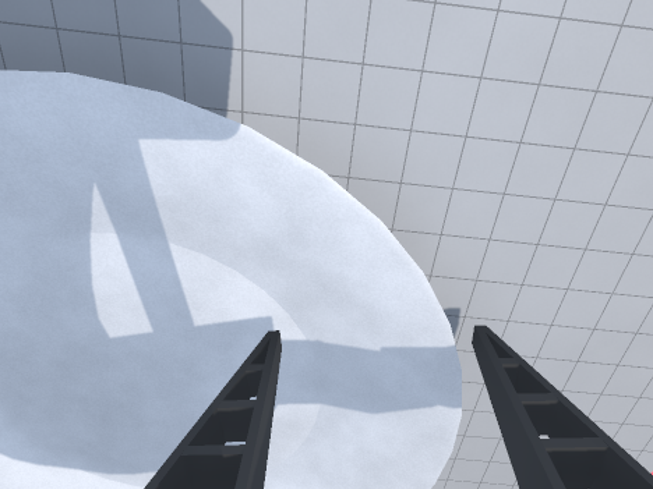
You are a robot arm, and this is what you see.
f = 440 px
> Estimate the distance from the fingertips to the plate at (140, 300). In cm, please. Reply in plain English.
The gap between the jaw tips and the plate is about 8.7 cm.
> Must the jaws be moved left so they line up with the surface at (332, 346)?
yes
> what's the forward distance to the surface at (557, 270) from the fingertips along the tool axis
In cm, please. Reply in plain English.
In the pointing direction, the distance still to close between the jaws and the surface at (557, 270) is 1.3 cm.
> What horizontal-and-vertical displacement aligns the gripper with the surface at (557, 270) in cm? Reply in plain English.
To aim the arm at the surface at (557, 270), jog it 6.5 cm right and 1.9 cm up.
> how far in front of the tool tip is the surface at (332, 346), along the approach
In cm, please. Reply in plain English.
The approach-axis offset between the TCP and the surface at (332, 346) is 0.7 cm.
